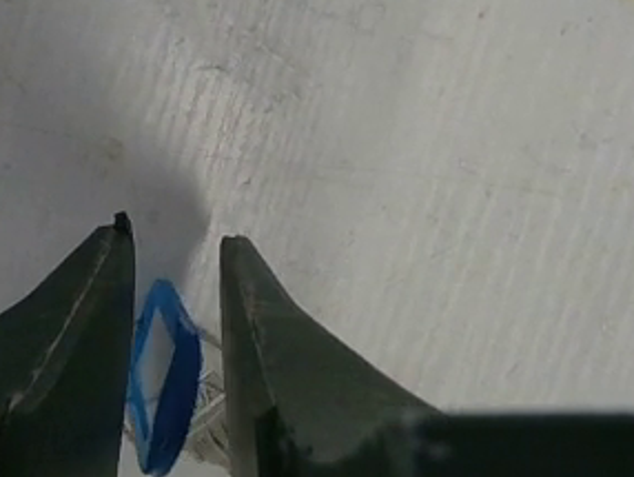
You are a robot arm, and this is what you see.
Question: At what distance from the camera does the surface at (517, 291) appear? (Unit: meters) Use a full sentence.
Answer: The distance from the camera to the surface at (517, 291) is 0.195 m.

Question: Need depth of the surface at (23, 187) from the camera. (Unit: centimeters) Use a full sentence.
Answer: Looking through the camera, the surface at (23, 187) is about 15.0 cm away.

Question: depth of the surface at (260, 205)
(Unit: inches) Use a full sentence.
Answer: The z-distance from the camera to the surface at (260, 205) is 6.6 in.

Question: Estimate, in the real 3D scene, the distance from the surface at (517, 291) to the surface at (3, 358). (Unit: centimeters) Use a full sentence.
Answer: The segment joining the surface at (517, 291) and the surface at (3, 358) has a length of 13.0 cm.

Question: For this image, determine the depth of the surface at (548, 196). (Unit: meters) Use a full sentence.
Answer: The estimated depth of the surface at (548, 196) from the camera is 0.190 m.

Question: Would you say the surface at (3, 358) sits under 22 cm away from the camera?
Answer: yes

